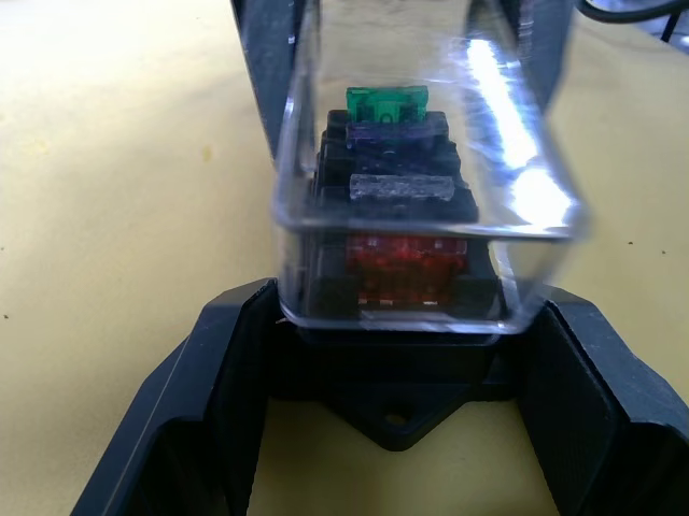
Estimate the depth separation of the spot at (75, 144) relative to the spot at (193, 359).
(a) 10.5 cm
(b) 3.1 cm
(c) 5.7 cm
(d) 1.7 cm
(a) 10.5 cm
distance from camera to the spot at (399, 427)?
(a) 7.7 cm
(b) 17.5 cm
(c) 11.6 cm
(a) 7.7 cm
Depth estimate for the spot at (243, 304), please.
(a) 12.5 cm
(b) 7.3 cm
(b) 7.3 cm
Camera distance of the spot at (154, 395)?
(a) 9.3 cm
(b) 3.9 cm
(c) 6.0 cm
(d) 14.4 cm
(c) 6.0 cm
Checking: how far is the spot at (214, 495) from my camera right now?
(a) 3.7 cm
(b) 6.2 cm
(b) 6.2 cm
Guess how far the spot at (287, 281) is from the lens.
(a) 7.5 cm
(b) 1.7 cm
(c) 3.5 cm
(a) 7.5 cm
